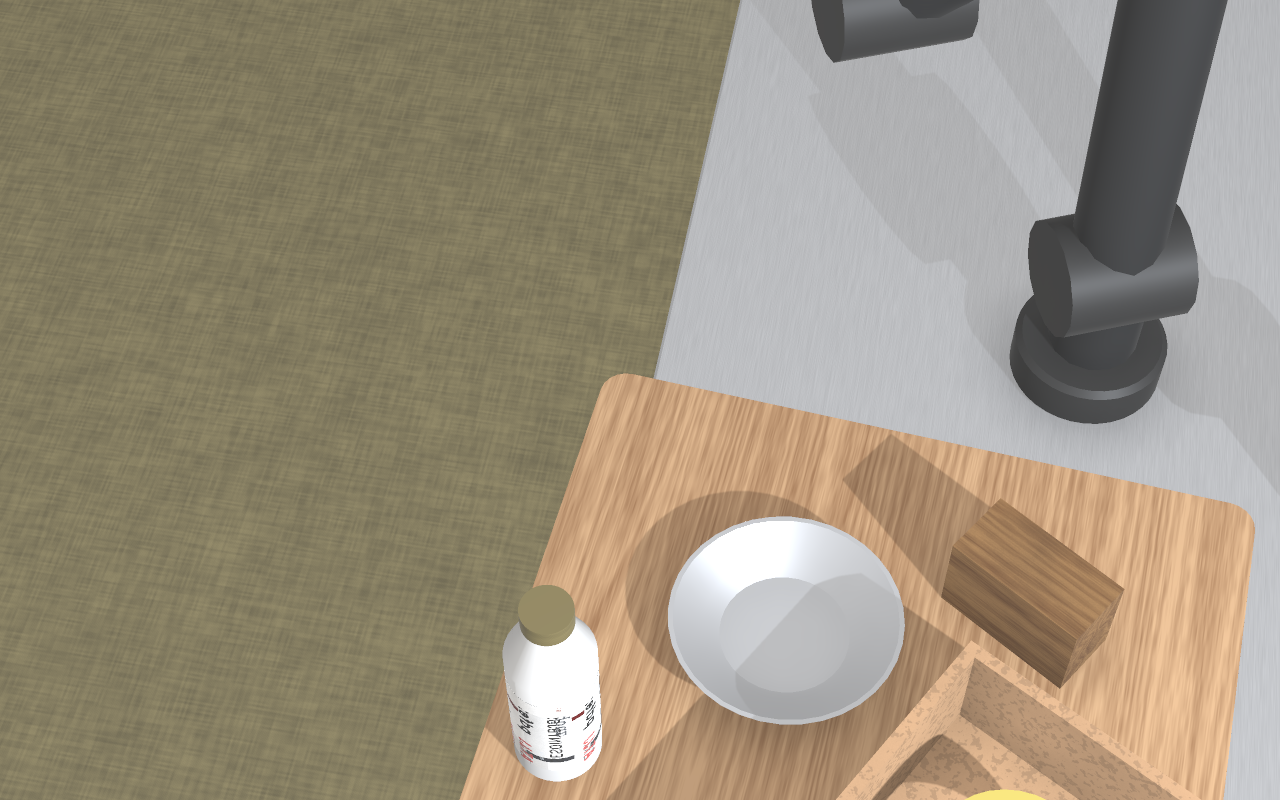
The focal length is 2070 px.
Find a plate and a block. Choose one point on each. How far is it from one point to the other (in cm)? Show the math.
Plate: at (786, 620), depth ≈ 126.3 cm
Block: at (1030, 592), depth ≈ 120.8 cm
Gap across the image ≈ 14.0 cm
Depth gap = 126.3 − 120.8 = 5.5 cm
Total distance = √(gap across the image² + depth gap²) = √(14.0² + 5.5²) = 15.0 cm
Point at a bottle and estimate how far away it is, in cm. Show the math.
Pixel: (553, 686)
Opposite edges: (506, 686), (599, 679)
Size in the image = √((599 − 506)² + (686 − 679)²) = 93 px
Real size ≈ 5.1 cm
Distance = focal length × real size ÷ size in the image = 2070 × 5.1 ÷ 93 = 113.5 cm
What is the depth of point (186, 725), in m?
2.137
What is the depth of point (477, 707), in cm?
214.7
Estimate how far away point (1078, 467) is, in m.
1.331
